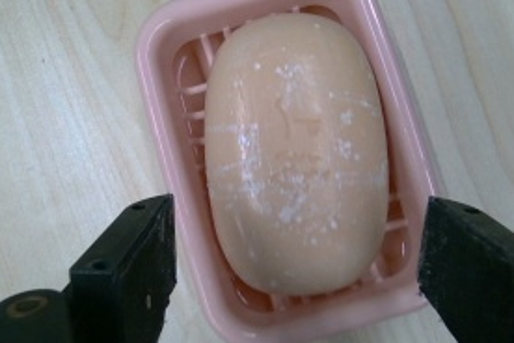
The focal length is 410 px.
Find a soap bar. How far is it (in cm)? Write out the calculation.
Location: (295, 146)
Edges: (281, 16), (309, 294)
Apparent size = sqrt((309 - 281)^2 + (294 - 16)^2) = 279 px
True size: about 8.9 cm
Depth = focal length * true size / apparent size = 410 * 8.9 / 279 = 13.1 cm
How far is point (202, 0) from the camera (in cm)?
13.6
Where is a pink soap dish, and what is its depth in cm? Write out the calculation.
Location: (265, 323)
Edges: (170, 187), (417, 123)
Apparent size = sqrt((417 - 170)^2 + (187 - 123)^2) = 255 px
True size: about 8.4 cm
Depth = focal length * true size / apparent size = 410 * 8.4 / 255 = 13.5 cm
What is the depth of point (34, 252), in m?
0.168
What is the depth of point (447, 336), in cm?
16.1
